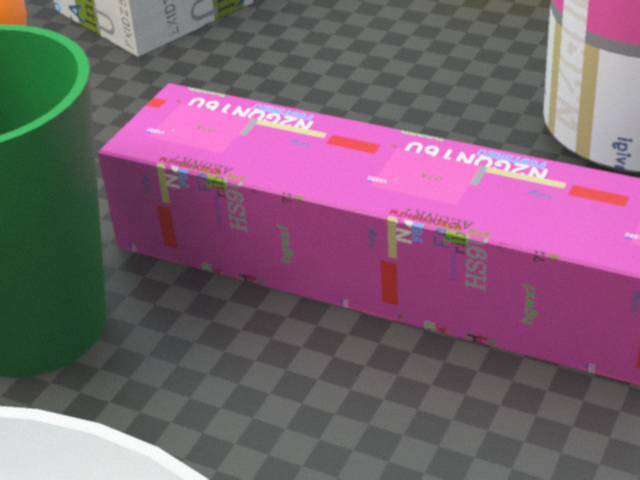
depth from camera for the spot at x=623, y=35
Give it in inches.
15.5 inches
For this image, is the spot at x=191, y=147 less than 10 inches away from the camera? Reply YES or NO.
NO
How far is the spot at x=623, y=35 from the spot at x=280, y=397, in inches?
6.4 inches
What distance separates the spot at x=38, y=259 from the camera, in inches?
13.3 inches
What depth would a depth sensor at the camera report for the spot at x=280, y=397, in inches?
14.0 inches
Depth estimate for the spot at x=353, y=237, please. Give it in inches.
14.3 inches
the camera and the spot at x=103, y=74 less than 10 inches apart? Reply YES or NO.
NO
